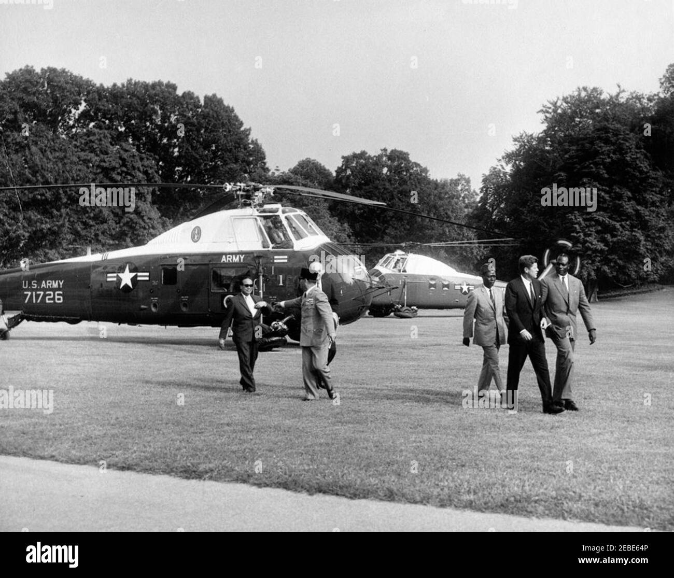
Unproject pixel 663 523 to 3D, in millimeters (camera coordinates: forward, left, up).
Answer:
(5629, -2472, -1775)

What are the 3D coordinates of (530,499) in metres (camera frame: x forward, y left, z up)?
(6.19, -1.61, -1.76)

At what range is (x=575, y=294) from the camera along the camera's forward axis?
11.1m

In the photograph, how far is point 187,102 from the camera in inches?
2298

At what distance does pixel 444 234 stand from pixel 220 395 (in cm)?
6053

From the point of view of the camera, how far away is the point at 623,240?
179 feet

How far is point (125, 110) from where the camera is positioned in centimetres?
5556

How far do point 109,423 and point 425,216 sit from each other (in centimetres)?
993

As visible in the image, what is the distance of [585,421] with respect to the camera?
32.3 ft

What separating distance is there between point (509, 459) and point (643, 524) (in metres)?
2.12

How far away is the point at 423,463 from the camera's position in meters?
7.44

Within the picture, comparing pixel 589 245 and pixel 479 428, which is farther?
pixel 589 245

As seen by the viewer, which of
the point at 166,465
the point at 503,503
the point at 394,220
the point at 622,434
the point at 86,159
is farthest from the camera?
the point at 394,220

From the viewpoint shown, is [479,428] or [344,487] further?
[479,428]

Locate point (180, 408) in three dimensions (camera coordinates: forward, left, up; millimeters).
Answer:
(10688, 2256, -1715)

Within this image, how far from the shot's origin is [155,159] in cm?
5575

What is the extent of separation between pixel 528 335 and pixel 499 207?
57414mm

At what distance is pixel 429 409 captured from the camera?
10.8 meters

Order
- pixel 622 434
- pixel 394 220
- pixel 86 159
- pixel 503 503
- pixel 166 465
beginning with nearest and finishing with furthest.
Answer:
pixel 503 503 → pixel 166 465 → pixel 622 434 → pixel 86 159 → pixel 394 220

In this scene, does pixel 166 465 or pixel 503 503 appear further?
pixel 166 465

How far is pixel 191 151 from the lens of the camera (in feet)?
187

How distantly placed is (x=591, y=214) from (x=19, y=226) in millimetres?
39338

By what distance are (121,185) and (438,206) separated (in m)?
55.2
